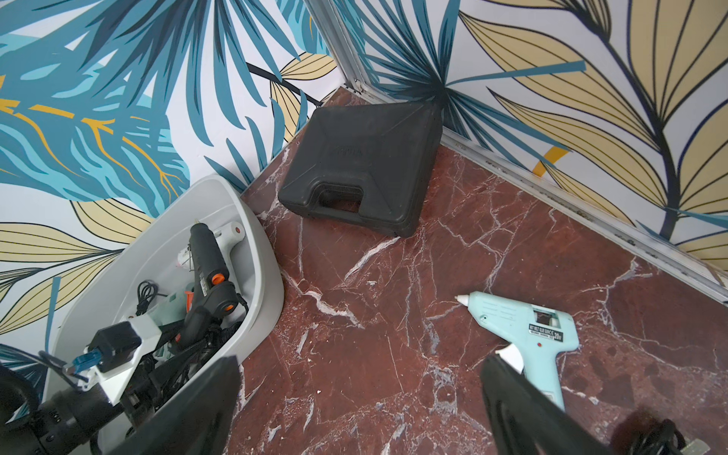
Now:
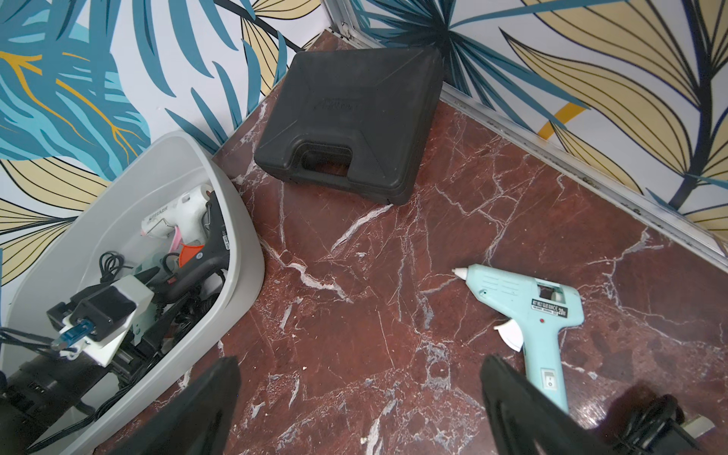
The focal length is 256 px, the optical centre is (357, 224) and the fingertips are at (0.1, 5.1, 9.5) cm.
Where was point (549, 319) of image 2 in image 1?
[546, 343]
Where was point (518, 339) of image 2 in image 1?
[519, 363]
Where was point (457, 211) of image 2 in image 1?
[459, 243]
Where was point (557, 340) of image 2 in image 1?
[555, 364]
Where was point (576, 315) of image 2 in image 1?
[571, 339]
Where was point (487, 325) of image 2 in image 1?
[490, 350]
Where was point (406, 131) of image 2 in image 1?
[409, 173]
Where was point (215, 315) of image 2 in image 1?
[239, 338]
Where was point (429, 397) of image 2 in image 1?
[436, 421]
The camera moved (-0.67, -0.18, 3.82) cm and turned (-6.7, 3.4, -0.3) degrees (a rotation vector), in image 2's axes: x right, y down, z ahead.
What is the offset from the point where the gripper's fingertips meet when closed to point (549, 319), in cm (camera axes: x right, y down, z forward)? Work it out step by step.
Match in image 1: (546, 343)
Lens distortion: small
With the camera's turn undone = (546, 343) rotated by (6.7, -3.4, 0.3) degrees = (515, 305)
Shift in x = 515 − 549 = -34 px
Pixels from centre = 515 − 357 = 158 px
Depth = (focal length × move right − pixels from centre × move ahead) ÷ shift = (256 × (-0.67) − 158 × 3.82) ÷ (-34) = (-171.52 − 603.56) ÷ (-34) = -775.08 ÷ (-34) = 22.8 cm
Right of the camera ≈ 17.2 cm
Down from the camera ≈ 7.9 cm
From the fingertips = (right, down, depth) − fingertips = (17.2, 7.9, 22.8) − (0.1, 5.1, 9.5) = (17.1, 2.8, 13.3) cm
If I closed now, would that point be between the fingertips? no
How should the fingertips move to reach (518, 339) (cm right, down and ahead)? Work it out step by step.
Match in image 1: (519, 363)
Lens distortion: small
With the camera's turn undone = (519, 363) rotated by (6.7, -3.4, 0.3) degrees = (490, 323)
Shift in x = 490 − 518 = -28 px
Pixels from centre = 490 − 357 = 133 px
Depth = (focal length × move right − pixels from centre × move ahead) ÷ shift = (256 × (-0.67) − 133 × 3.82) ÷ (-28) = (-171.52 − 508.06) ÷ (-28) = -679.58 ÷ (-28) = 24.3 cm
Right of the camera ≈ 15.4 cm
Down from the camera ≈ 10.2 cm
From the fingertips = (right, down, depth) − fingertips = (15.4, 10.2, 24.3) − (0.1, 5.1, 9.5) = (15.3, 5.1, 14.8) cm
If I closed now, would that point be between the fingertips? no
